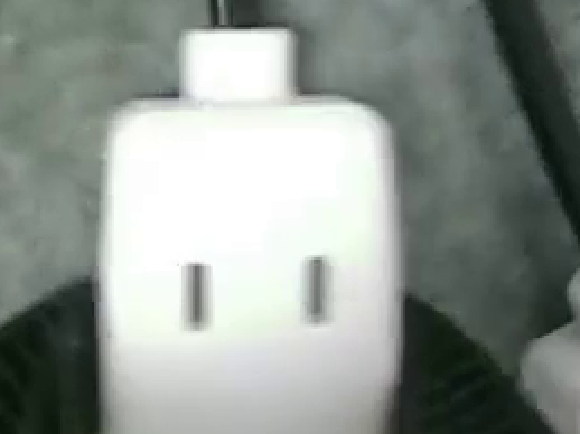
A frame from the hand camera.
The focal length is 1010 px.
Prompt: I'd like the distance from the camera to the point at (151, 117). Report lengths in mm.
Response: 100 millimeters.

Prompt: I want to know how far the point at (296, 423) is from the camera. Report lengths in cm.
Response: 10.7 centimeters.

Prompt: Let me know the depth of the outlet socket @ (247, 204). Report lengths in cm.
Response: 10.2 centimeters.

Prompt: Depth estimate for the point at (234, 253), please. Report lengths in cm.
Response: 10.3 centimeters.

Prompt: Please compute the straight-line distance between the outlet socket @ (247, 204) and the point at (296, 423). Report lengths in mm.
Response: 24 millimeters.

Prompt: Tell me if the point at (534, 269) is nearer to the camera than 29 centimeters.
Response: Yes.

